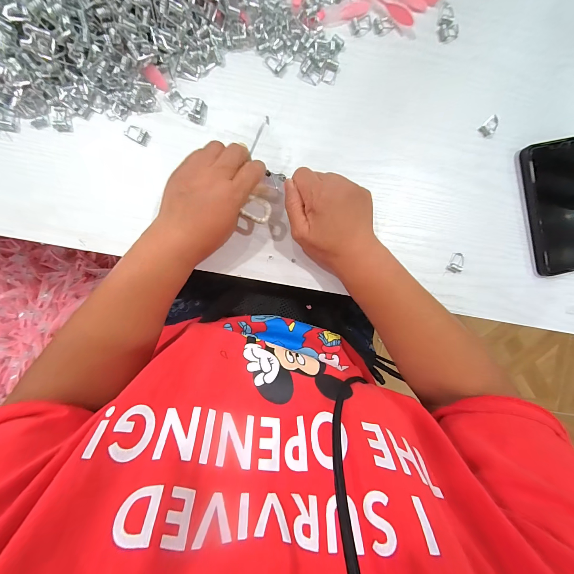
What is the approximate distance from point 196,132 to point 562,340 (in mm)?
1430

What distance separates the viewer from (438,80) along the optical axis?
1.086 ft

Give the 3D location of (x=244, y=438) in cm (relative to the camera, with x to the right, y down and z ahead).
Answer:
(-3.1, 10.9, 20.1)

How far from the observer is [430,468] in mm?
205

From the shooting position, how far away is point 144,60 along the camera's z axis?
285 mm

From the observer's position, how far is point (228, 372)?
9.42 inches

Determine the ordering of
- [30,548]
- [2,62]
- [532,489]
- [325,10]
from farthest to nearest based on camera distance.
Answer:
[325,10] > [2,62] > [532,489] > [30,548]

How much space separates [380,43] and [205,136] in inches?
9.06

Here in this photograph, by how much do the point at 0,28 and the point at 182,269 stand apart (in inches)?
10.66

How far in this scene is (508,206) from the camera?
0.344 m

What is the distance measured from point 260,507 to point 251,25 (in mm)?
436

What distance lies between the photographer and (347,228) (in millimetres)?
274

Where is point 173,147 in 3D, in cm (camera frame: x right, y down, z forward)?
(-12.5, -15.4, 30.7)

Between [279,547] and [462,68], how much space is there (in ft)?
1.610

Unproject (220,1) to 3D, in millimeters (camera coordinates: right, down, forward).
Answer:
(-69, -296, 289)

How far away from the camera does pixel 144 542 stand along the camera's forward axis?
5.49 inches

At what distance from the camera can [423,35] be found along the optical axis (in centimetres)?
32.9

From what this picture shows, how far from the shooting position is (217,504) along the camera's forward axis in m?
0.167

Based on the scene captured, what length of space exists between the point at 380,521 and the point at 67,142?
1.399 feet

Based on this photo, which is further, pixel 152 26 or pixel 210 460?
pixel 152 26

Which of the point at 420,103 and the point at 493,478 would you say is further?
the point at 420,103

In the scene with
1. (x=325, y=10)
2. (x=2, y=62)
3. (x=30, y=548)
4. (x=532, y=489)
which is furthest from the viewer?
(x=325, y=10)

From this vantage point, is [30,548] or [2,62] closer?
[30,548]
